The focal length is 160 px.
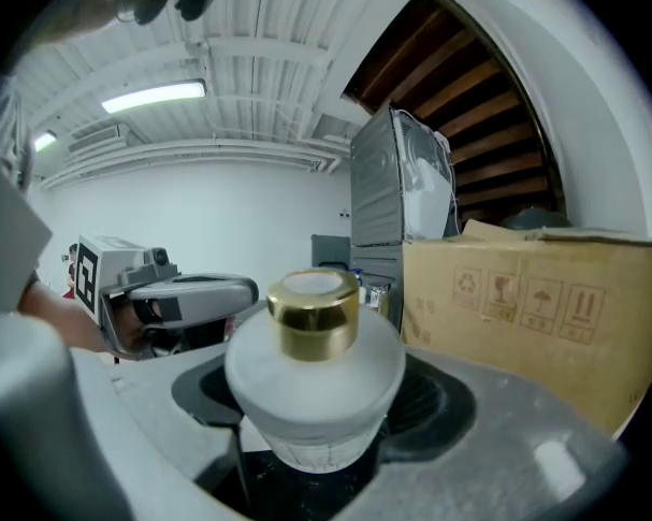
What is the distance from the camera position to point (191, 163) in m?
1.811

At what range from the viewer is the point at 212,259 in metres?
2.041

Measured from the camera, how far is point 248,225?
2213mm

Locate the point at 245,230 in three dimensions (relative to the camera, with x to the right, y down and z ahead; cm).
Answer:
(-118.5, -44.3, 220.0)

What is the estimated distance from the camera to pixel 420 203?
0.685 metres

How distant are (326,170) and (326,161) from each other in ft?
0.883

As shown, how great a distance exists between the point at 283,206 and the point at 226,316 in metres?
2.515

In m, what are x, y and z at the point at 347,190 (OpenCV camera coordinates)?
(0.400, -1.284, 2.814)

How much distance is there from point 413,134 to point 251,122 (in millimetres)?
2149

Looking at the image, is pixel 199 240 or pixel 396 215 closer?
pixel 396 215

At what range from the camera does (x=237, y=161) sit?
6.846ft

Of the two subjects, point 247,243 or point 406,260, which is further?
point 247,243

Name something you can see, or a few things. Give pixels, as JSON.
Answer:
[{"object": "bottle", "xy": [314, 377]}]

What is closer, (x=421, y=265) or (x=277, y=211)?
(x=421, y=265)

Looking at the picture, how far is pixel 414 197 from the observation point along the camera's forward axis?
0.708 meters

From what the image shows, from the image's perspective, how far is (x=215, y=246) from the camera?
6.726ft

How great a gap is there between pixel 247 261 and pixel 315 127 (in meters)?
2.056

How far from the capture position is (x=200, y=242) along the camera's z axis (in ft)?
6.449
